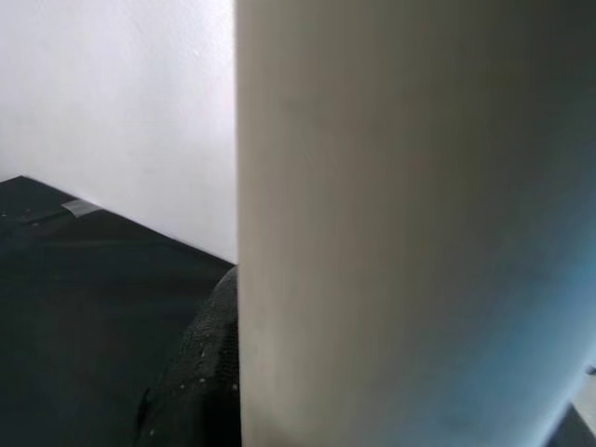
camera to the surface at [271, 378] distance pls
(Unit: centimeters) Its depth is about 5.5 centimeters.
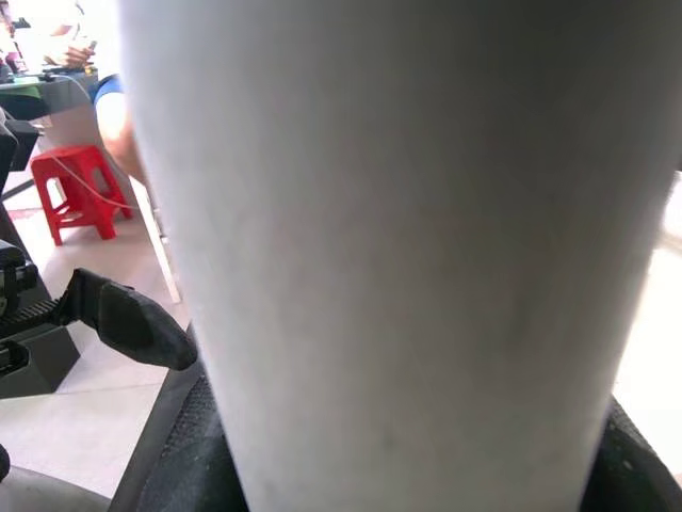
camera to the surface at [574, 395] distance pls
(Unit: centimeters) Its depth is about 5.7 centimeters.
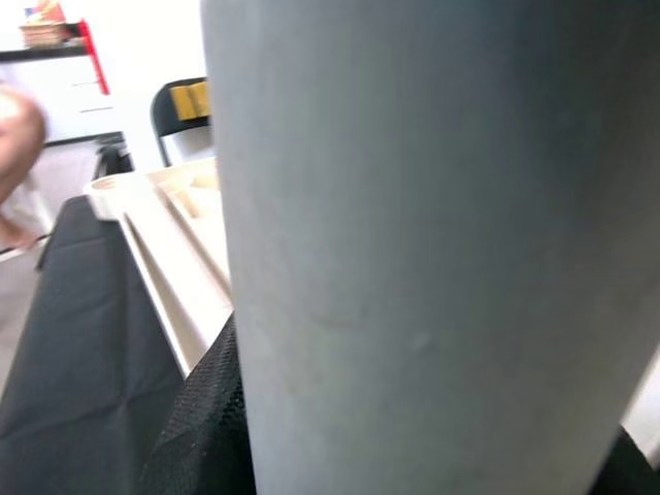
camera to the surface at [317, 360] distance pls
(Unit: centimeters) Its depth is about 5.6 centimeters.
